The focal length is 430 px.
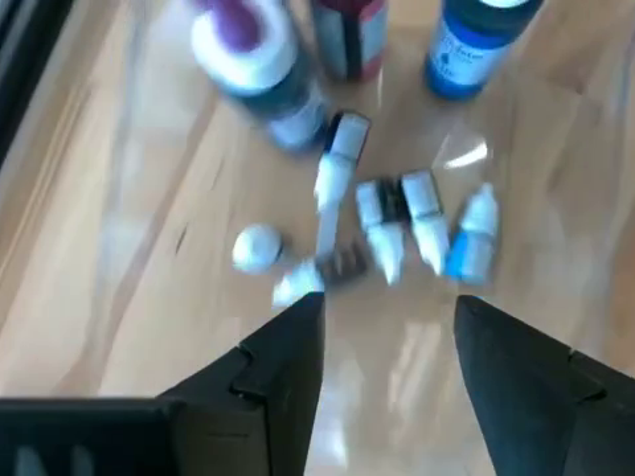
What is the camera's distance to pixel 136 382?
9.45 inches

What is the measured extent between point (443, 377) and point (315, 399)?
145 millimetres

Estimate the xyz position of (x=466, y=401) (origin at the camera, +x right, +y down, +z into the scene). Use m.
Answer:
(0.077, 0.085, 0.214)

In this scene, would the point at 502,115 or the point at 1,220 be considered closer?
the point at 502,115

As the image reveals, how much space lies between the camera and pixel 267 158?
0.766 ft

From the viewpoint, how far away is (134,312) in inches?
9.51

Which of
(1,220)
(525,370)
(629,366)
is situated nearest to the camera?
(525,370)

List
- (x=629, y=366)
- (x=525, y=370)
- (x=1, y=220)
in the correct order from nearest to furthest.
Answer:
(x=525, y=370)
(x=629, y=366)
(x=1, y=220)

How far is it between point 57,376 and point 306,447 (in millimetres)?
215

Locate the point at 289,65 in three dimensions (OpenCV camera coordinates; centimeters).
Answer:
(-0.9, -5.6, 14.0)

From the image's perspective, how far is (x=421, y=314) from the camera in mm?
219

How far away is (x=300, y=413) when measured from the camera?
7.9 cm

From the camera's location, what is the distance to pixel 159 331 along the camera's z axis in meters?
0.24

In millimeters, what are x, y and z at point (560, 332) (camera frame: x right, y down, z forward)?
(125, 49, 208)

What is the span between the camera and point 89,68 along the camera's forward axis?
0.25 m

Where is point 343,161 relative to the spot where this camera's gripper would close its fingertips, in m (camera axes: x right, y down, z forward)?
(-0.008, -0.057, 0.099)

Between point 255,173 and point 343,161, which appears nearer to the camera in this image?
point 343,161

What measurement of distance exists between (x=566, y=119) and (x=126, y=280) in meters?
0.25

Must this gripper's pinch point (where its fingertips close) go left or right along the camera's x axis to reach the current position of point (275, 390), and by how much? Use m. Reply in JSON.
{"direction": "left", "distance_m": 0.027}

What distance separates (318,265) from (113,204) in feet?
0.39

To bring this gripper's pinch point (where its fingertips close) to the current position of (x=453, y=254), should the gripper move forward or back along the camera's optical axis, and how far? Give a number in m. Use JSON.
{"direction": "forward", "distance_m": 0.094}

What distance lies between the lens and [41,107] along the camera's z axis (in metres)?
0.25

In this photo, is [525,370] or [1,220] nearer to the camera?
[525,370]

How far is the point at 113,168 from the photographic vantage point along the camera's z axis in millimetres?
246

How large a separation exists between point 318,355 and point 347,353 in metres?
0.14

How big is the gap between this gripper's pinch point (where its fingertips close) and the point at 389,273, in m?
0.10

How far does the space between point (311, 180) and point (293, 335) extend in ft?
0.52
